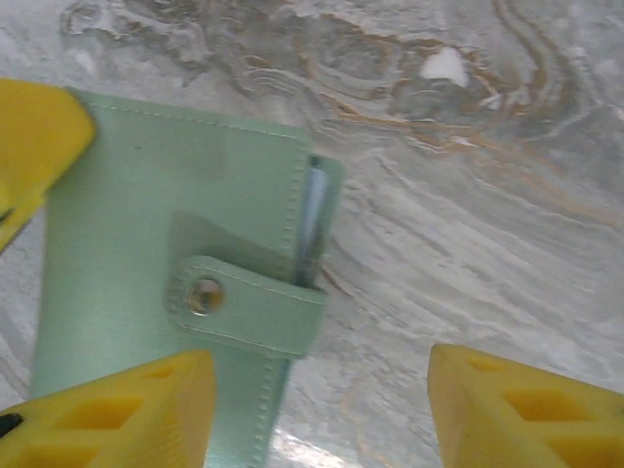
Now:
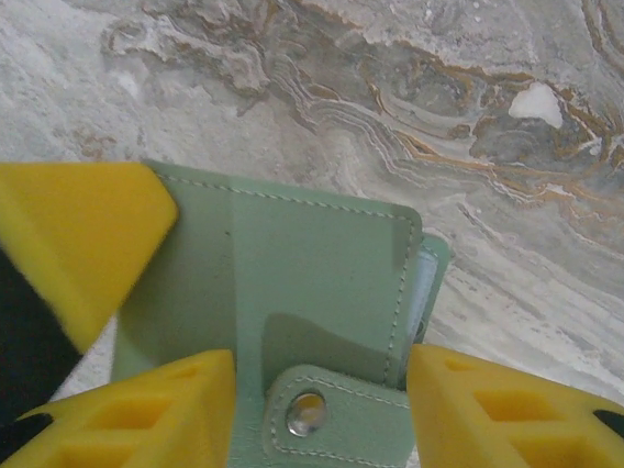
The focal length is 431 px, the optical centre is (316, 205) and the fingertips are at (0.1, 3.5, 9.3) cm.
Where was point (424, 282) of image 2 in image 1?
[317, 195]
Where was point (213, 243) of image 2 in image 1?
[126, 157]
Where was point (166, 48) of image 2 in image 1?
[119, 27]
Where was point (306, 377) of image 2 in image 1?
[204, 265]
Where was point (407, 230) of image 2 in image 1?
[296, 147]
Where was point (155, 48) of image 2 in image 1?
[109, 28]
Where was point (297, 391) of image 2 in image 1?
[195, 276]
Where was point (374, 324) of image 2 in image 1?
[268, 227]
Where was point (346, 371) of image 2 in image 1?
[241, 264]
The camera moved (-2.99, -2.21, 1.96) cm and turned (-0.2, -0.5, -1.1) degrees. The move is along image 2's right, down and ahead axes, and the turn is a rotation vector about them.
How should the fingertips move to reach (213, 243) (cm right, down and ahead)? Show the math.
Same point in image 1: (126, 157)
Lens distortion: small
With the camera's turn undone = (126, 157) rotated by (0.2, 0.5, 1.1) degrees = (131, 152)
Parallax in y = 152 - 243 = -91 px
Pixels from centre = 152 - 205 = -53 px
Depth = (focal length · move down - pixels from centre · move ahead) / parallax = (431 · (-2.21) - (-53) · 1.96) / (-91) = (-952.51 - (-103.88)) / (-91) = -848.63 / (-91) = 9.3 cm
Right of the camera = (x - centre x) · depth / focal length = (213 - 316) · 9.3 / 431 = -2.2 cm
Down from the camera = (y - centre y) · depth / focal length = (243 - 205) · 9.3 / 431 = 0.8 cm
From the fingertips = (right, down, depth) - fingertips = (-2.2, 0.8, 9.3) - (0.1, 3.5, 9.3) = (-2.3, -2.7, 0.0) cm
Between the fingers? no
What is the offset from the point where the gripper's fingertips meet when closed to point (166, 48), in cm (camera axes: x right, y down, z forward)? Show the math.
Same point in image 1: (119, 27)
Lens distortion: small
With the camera's turn undone = (119, 27) rotated by (0.2, 0.5, 1.1) degrees = (127, 22)
Parallax in x = 127 - 166 = -39 px
Pixels from centre = 127 - 316 = -189 px
Depth = (focal length · move right - pixels from centre · move ahead) / parallax = (431 · (-2.99) - (-189) · 1.96) / (-39) = (-1288.69 - (-370.44)) / (-39) = -918.25 / (-39) = 23.5 cm
Right of the camera = (x - centre x) · depth / focal length = (166 - 316) · 23.5 / 431 = -8.2 cm
Down from the camera = (y - centre y) · depth / focal length = (48 - 205) · 23.5 / 431 = -8.6 cm
From the fingertips = (right, down, depth) - fingertips = (-8.2, -8.6, 23.5) - (0.1, 3.5, 9.3) = (-8.3, -12.1, 14.2) cm
Between the fingers? no
